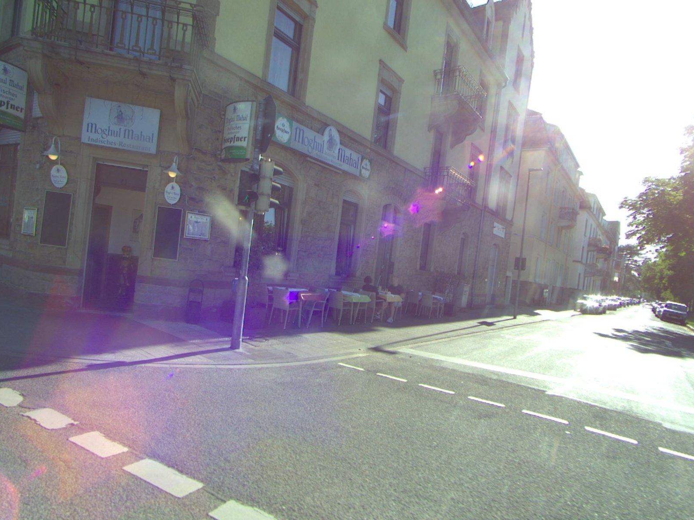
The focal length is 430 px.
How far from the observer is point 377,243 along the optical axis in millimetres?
14071

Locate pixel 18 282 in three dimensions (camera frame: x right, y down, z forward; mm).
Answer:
(-6255, 414, 7819)

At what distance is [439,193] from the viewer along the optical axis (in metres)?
17.9

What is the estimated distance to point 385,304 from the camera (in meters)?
12.4

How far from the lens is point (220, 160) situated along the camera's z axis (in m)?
8.53

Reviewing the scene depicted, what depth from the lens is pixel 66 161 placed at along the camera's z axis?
7656mm

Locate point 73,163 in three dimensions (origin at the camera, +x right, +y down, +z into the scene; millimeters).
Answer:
(-5024, -1710, 7668)

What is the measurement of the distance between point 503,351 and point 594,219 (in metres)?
56.9

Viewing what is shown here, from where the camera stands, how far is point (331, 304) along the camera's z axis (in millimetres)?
10859

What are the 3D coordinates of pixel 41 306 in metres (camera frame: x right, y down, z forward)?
(-5.60, 0.81, 7.54)

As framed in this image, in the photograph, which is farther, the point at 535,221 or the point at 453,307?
the point at 535,221

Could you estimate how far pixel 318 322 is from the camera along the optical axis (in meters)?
10.9

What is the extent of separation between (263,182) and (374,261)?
7474 millimetres

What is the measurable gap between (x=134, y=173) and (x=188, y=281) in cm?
227

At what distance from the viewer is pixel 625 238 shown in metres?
30.2

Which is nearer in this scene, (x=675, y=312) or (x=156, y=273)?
(x=156, y=273)

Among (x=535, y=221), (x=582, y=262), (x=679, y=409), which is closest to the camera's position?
(x=679, y=409)

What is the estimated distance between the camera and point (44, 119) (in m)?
7.33

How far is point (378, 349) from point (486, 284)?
16.3 metres

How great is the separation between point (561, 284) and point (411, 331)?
37776mm

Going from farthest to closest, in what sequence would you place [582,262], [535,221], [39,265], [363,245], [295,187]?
[582,262], [535,221], [363,245], [295,187], [39,265]

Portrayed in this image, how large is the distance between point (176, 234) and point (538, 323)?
17.7m
